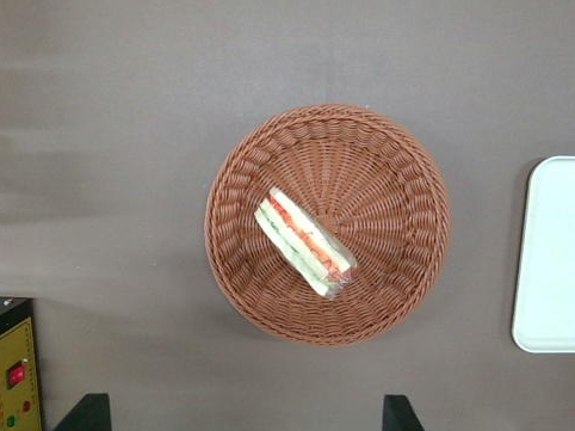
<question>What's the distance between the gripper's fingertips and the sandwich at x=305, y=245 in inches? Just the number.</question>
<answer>14.2</answer>
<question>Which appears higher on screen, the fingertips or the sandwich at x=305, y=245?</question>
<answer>the sandwich at x=305, y=245</answer>
